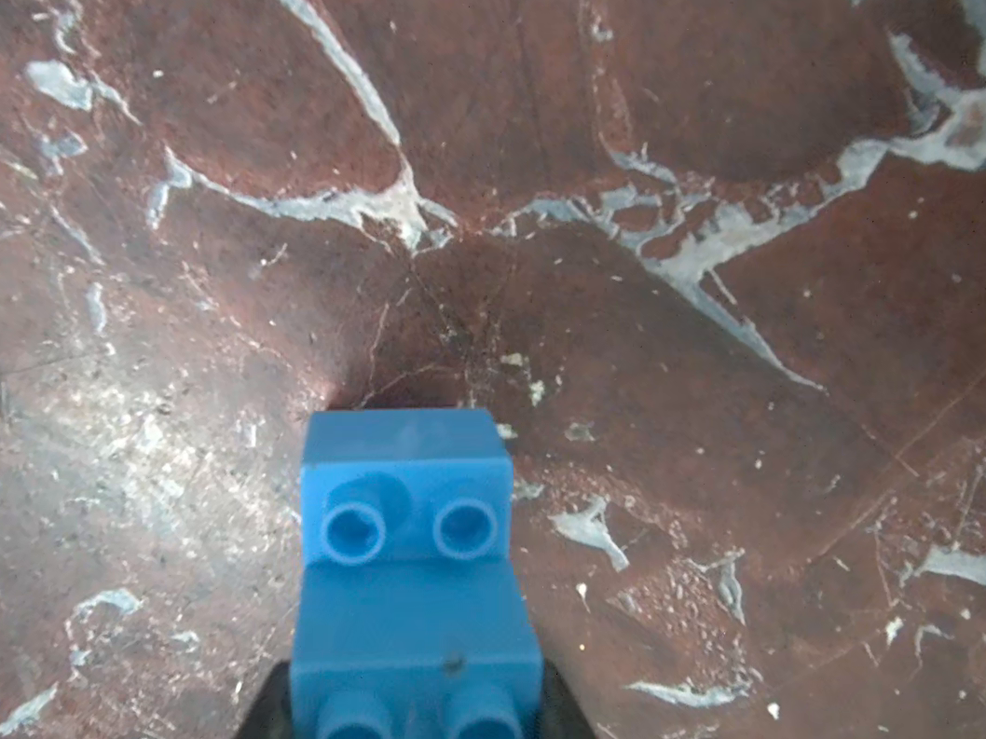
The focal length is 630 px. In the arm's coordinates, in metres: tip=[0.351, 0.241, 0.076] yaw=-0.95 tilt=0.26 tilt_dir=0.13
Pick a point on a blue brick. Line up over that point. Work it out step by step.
Blue brick: pixel (415, 683)
Spot straight below the gripper: (413, 692)
Error right in the image ≈ -0.001 m
Error up in the image ≈ 0.014 m
Image right, in the arm's axes = (cos(yaw), sin(yaw)) = (cos(-0.95), sin(-0.95)) = (0.582, -0.813)
Image up, in the arm's axes = (-sin(yaw), cos(yaw)) = (0.813, 0.582)
Move = error right · image right + error up · image up = -0.001 · (0.582, -0.813) + 0.014 · (0.813, 0.582) = (0.011, 0.009) m
Target = tip + move = (0.351, 0.241) + (0.011, 0.009) = (0.362, 0.250) m
Distance to move = √(0.011² + 0.009²) = 0.014 m
Lined up to begin with (within 0.02 m)? 0.014 < 0.02, so yes
